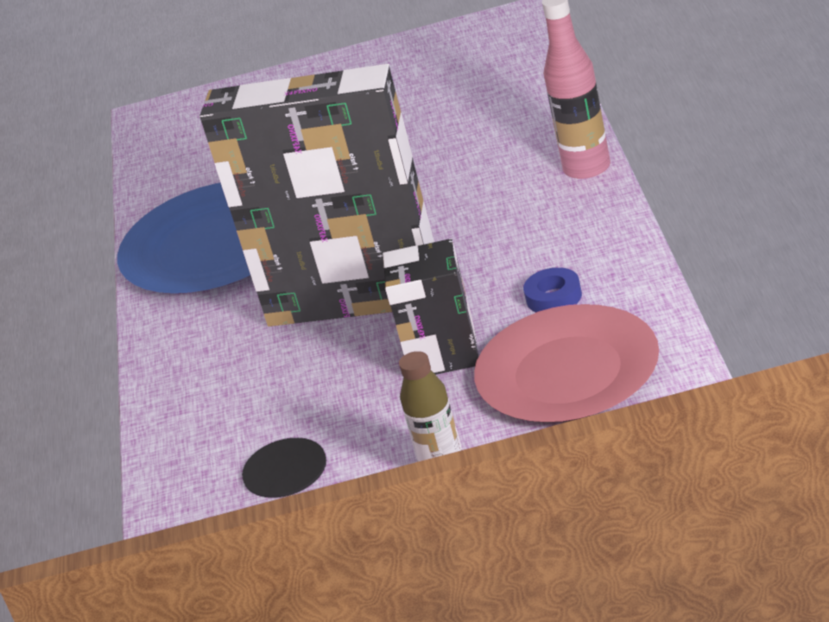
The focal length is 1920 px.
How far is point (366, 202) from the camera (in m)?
2.125
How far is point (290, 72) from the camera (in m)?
2.747
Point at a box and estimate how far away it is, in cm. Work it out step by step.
Pixel: (431, 305)
Edges: (415, 247), (445, 372)
Size in pixels = sqrt((445 - 415)^2 + (372 - 247)^2) = 129 px
Actual size: about 14.1 cm
Distance from the camera = focal length * actual size / size in pixels = 1920 * 14.1 / 129 = 209.9 cm
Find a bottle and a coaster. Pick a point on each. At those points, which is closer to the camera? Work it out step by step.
Bottle: at (573, 98), depth: about 228.8 cm
Coaster: at (284, 467), depth: about 202.1 cm
Depths: 202.1 < 228.8
Closer: coaster
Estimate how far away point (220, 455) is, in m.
2.068
